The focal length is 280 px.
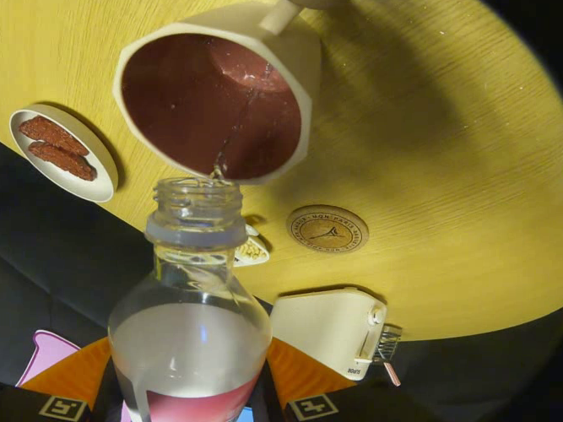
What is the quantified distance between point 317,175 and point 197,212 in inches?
7.77

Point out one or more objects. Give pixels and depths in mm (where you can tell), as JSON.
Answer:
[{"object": "bottle", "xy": [188, 330], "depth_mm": 78}, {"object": "round coaster", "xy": [327, 229], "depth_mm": 338}, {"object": "cup", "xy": [219, 107]}, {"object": "small plate", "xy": [64, 154], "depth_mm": 303}]

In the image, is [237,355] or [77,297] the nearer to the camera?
[237,355]

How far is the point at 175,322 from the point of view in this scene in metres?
0.079

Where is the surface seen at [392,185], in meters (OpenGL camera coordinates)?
(0.114, 0.029, -0.260)

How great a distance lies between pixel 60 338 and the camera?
38.1 cm

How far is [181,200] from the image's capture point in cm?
8.5

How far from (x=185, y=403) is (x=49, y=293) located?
574mm

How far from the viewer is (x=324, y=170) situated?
263mm

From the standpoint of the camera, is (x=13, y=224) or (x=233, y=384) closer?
(x=233, y=384)

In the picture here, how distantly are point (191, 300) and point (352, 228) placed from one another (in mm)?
267

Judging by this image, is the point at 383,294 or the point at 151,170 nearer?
the point at 151,170

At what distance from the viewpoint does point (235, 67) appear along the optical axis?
0.164 meters

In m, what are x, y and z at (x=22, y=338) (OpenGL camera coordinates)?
(-0.516, -0.321, -0.325)

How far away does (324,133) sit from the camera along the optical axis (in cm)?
22.5

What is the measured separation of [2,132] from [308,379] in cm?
64.3

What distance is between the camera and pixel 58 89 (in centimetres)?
22.6

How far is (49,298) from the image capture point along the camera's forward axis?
402 mm
